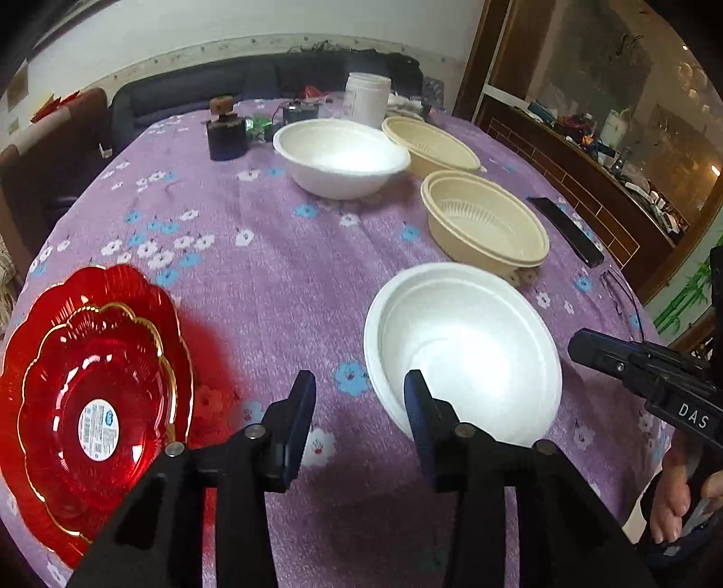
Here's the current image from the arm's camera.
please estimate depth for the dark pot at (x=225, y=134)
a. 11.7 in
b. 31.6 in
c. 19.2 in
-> a
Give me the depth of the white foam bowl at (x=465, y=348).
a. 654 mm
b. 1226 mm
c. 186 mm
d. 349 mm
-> c
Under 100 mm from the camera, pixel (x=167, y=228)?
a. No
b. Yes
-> a
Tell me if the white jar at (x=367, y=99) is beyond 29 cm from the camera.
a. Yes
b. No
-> a
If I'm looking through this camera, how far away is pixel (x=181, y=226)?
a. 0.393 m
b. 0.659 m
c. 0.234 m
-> c
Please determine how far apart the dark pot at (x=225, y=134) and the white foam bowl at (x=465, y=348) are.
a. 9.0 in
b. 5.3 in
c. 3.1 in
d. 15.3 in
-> d
